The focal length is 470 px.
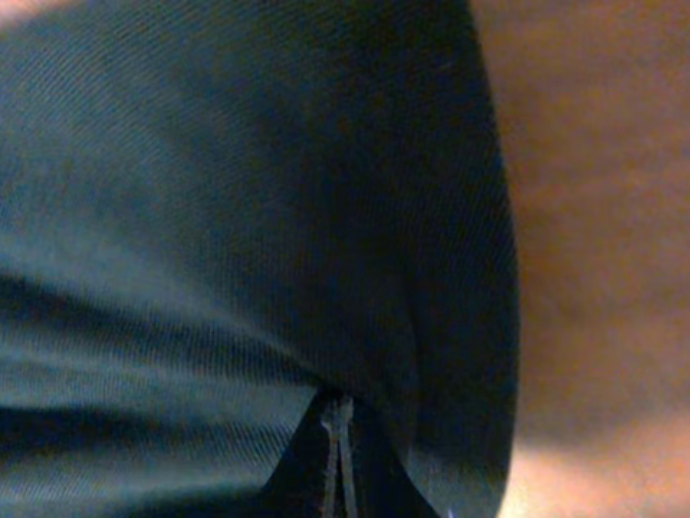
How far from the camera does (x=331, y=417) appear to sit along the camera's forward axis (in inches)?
3.14

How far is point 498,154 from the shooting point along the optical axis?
3.16 inches

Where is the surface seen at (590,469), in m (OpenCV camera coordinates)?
(0.048, 0.041, 0.091)

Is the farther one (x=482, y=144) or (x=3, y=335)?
(x=3, y=335)

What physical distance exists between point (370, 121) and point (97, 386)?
90mm

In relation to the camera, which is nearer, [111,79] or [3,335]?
[111,79]

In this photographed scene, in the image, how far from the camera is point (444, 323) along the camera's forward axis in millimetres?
91

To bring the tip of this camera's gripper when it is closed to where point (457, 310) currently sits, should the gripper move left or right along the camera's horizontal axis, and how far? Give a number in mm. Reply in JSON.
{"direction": "right", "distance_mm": 23}

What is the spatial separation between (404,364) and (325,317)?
0.019 m

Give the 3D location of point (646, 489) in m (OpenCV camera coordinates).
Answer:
(0.058, 0.044, 0.089)

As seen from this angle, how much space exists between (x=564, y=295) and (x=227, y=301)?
0.065 meters

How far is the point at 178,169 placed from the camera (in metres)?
0.094

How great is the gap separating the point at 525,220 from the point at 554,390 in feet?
0.109

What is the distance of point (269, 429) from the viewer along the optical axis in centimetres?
10.5

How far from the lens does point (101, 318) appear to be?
0.107 metres

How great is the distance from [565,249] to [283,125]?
2.19 inches

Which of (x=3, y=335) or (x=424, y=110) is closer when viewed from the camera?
(x=424, y=110)

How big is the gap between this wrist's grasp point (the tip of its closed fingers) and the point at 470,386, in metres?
0.028

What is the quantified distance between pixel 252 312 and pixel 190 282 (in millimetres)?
15

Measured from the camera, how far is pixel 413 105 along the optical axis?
0.082 m

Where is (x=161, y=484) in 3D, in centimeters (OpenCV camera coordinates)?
(-4.6, 5.7, 11.6)

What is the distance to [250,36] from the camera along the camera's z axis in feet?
0.275

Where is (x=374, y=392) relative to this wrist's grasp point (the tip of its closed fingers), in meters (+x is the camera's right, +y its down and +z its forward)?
(0.007, -0.007, 0.002)

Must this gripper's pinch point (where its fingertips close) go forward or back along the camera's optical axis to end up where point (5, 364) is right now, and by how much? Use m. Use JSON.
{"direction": "forward", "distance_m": 0.021}

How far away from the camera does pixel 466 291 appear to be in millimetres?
88
